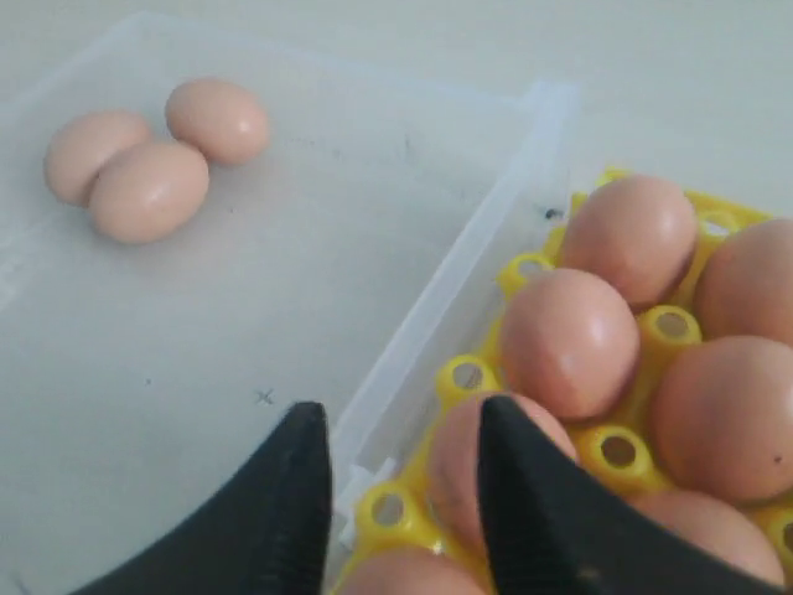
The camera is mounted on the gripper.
Question: Tell me whether the brown egg at (568, 327) sits left of the fingers.
Options: No | Yes
Answer: No

Question: The brown egg at (568, 327) — depth?
Options: 47 millimeters | 90 millimeters | 175 millimeters
Answer: 175 millimeters

